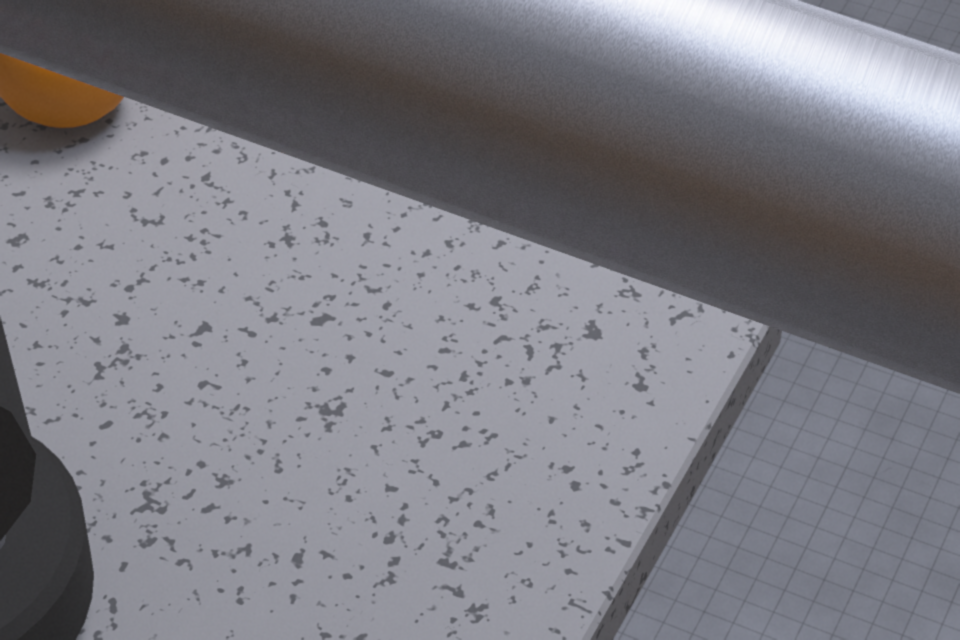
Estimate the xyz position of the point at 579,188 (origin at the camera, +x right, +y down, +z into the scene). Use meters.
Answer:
(0.020, -0.027, 0.435)

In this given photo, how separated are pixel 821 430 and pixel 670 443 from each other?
0.958 meters

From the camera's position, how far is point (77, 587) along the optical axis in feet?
2.220

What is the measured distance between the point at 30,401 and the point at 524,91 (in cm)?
38.5

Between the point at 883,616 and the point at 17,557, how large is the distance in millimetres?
1003

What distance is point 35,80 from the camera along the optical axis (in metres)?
0.842

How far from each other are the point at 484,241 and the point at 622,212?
0.399 meters

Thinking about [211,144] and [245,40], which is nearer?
[245,40]

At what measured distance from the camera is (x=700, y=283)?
443 millimetres

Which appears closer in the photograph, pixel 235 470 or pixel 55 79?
pixel 235 470

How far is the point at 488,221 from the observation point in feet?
1.507

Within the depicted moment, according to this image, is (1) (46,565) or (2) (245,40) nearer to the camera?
(2) (245,40)

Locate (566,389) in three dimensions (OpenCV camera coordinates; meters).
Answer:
(0.032, 0.025, 0.775)

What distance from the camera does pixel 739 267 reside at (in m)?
0.433

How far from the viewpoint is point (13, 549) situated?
2.204 ft

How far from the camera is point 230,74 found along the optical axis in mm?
446

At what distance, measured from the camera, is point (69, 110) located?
85.2 centimetres

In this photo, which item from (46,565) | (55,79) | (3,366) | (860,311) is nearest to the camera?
(860,311)

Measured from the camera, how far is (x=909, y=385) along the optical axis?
172.9 cm

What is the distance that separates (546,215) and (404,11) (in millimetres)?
52

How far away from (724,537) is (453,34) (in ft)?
3.985

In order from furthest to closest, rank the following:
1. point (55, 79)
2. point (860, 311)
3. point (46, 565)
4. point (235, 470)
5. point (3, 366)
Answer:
1. point (55, 79)
2. point (235, 470)
3. point (46, 565)
4. point (3, 366)
5. point (860, 311)

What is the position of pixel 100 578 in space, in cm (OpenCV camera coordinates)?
(-12.7, 8.6, 70.8)
